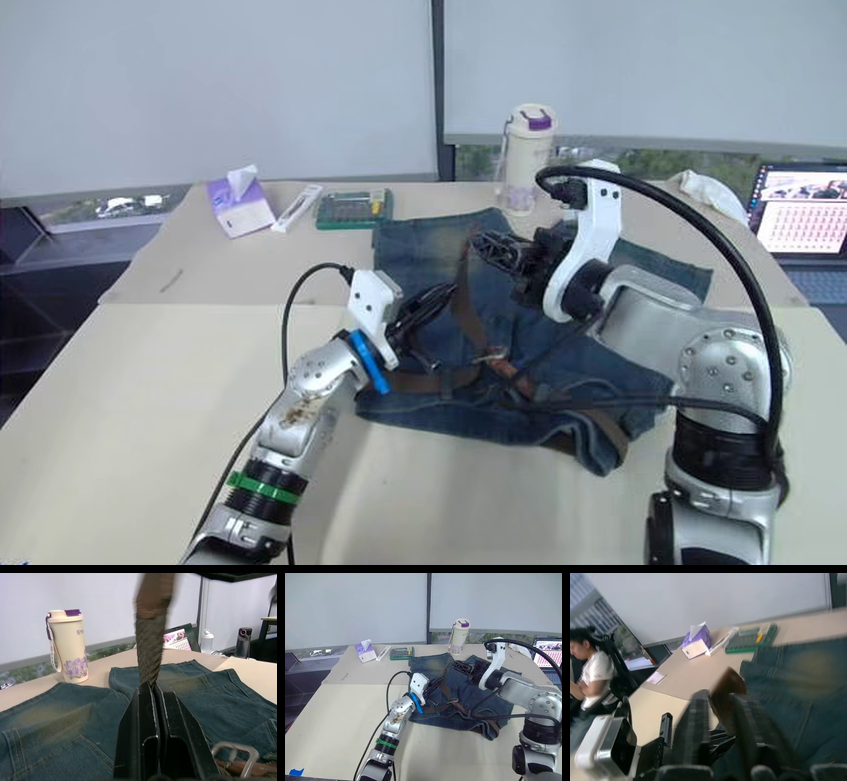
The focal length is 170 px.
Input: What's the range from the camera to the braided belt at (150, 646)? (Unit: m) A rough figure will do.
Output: That's 0.08 m.
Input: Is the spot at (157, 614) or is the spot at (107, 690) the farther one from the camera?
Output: The spot at (107, 690) is deeper.
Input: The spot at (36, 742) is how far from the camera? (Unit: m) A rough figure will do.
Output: 0.24 m or so.
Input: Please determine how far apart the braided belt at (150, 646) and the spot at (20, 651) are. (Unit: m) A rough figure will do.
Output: About 0.68 m, straight-line.
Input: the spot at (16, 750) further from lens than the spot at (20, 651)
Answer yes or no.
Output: No.
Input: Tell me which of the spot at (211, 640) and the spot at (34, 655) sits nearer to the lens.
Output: The spot at (34, 655), it seems.
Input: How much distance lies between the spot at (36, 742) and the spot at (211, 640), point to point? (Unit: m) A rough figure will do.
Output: They're about 1.09 m apart.
